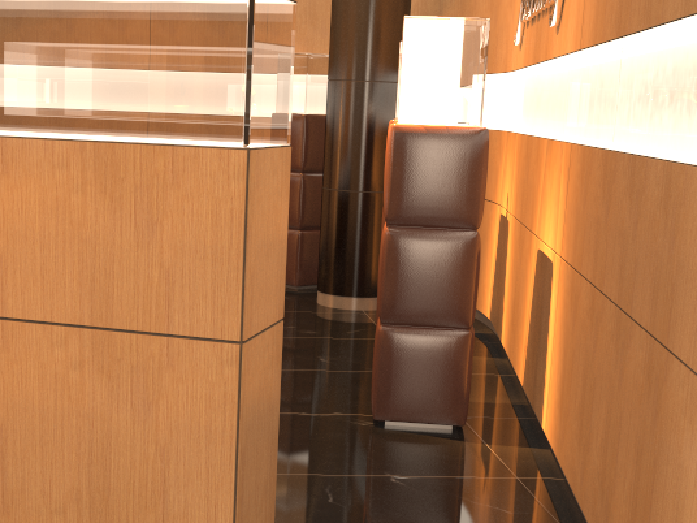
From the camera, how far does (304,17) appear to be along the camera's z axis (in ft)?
35.3

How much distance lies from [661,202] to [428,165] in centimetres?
215

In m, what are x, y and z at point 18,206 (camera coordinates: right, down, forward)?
(-0.92, -0.16, 3.17)

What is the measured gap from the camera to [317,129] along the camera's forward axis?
9848 millimetres

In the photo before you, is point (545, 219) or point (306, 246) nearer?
point (545, 219)

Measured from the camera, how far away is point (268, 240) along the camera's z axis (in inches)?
127

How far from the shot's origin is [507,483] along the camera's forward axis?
502cm

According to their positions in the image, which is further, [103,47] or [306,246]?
[306,246]

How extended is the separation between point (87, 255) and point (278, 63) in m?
0.75

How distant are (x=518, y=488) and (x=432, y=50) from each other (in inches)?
81.9

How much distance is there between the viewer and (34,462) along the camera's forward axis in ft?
10.7

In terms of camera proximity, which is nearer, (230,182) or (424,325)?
(230,182)

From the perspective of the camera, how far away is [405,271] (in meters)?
5.65

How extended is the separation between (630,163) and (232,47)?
1.62 meters

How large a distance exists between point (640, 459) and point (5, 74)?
2169 millimetres

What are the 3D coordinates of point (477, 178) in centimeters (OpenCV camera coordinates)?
(61, -39, 559)

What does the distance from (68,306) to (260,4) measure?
98 centimetres

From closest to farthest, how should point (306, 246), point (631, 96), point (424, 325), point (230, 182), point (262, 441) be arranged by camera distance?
point (230, 182)
point (262, 441)
point (631, 96)
point (424, 325)
point (306, 246)

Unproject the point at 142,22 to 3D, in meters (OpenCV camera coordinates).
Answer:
(-0.54, -0.63, 3.04)

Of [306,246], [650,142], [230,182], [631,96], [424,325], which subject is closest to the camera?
[230,182]

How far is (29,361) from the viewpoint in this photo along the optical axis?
3221mm

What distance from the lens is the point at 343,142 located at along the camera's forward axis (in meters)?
9.01

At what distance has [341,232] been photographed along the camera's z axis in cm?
909
